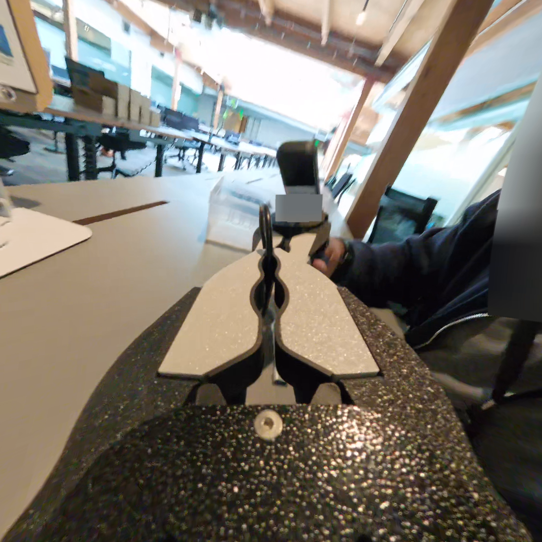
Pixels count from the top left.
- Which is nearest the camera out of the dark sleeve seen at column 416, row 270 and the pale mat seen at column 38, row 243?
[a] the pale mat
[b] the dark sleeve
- a
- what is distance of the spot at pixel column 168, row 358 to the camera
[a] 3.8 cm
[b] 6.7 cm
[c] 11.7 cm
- b
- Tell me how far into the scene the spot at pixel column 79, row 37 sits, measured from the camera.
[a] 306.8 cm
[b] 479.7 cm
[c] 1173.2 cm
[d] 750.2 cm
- b
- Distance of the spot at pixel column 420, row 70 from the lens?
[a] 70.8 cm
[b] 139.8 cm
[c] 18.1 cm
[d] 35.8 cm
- b
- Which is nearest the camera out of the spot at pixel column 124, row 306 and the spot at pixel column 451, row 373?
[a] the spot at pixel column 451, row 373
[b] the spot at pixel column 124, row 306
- b
